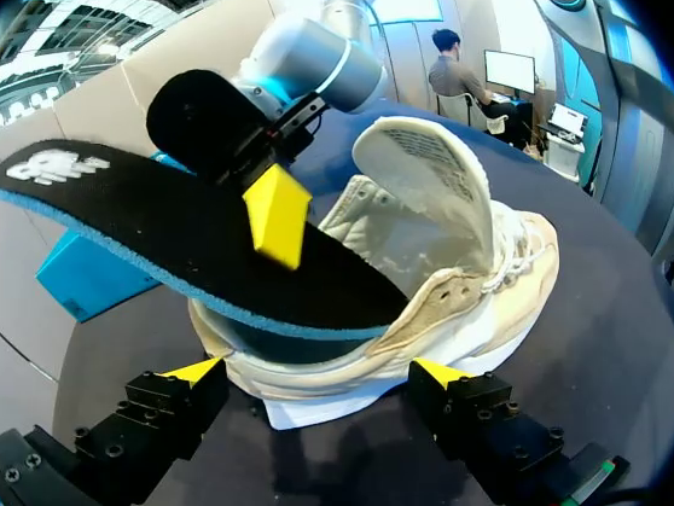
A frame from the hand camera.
the insole at (167, 228) ↔ the shoe at (469, 283) distance: 12.1 centimeters
the spot at pixel (269, 273) ↔ the spot at pixel (209, 257) distance: 2.2 centimeters
the spot at pixel (396, 233) ↔ the spot at pixel (300, 132) distance: 9.0 centimeters
the spot at pixel (300, 290) ↔ the spot at pixel (407, 70) distance: 228.8 centimeters
